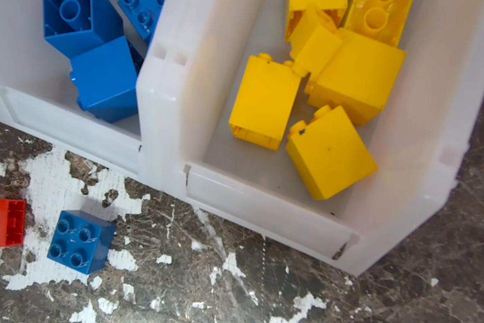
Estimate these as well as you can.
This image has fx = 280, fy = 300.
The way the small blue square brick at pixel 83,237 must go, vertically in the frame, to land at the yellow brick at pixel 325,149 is up.
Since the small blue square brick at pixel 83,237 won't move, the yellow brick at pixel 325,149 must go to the left in the image to meet it.
